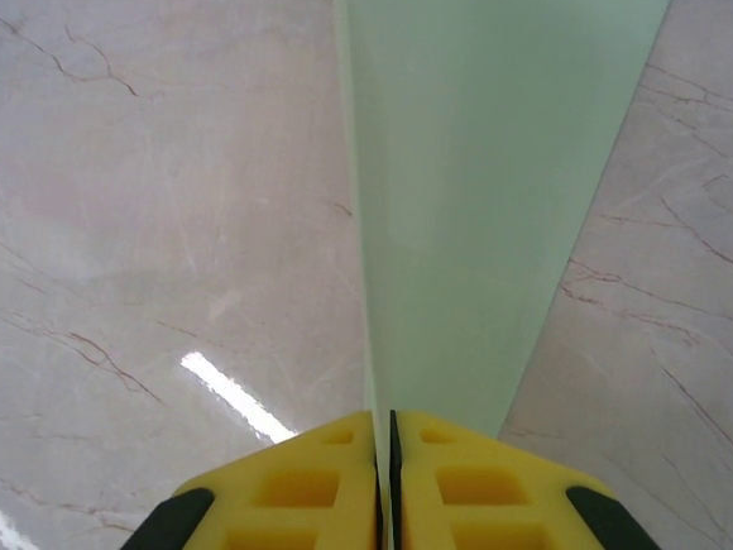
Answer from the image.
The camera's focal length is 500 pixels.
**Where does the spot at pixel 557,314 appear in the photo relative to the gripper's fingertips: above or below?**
above

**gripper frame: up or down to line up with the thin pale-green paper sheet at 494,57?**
up

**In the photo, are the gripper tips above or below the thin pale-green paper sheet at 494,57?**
below

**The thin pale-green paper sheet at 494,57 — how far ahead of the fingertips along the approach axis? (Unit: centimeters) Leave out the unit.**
5.3

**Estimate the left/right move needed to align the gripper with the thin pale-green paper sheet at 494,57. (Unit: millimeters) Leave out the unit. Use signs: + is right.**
24

